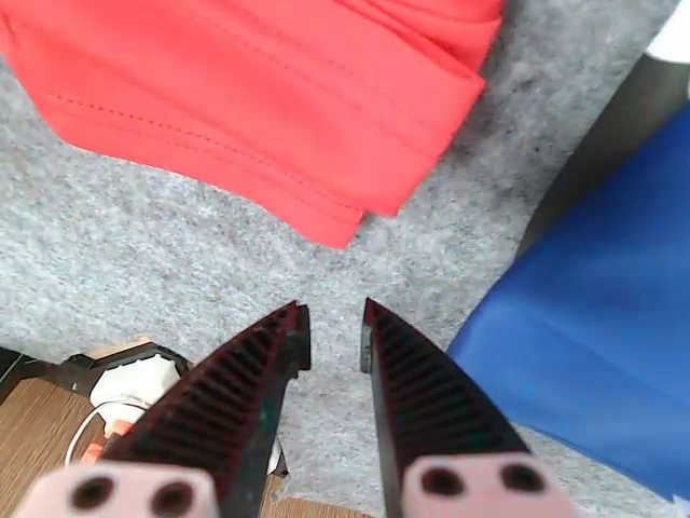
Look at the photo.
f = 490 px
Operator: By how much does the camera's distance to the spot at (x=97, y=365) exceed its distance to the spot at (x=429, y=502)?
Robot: 19 cm
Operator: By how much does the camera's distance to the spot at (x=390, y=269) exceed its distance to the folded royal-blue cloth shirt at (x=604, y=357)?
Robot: 5 cm
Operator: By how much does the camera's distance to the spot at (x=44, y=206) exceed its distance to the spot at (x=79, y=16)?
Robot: 7 cm
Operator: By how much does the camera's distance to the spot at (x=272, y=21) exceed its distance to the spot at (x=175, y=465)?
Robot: 3 cm
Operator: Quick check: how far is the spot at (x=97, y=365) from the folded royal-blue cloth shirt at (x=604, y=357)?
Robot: 24 cm
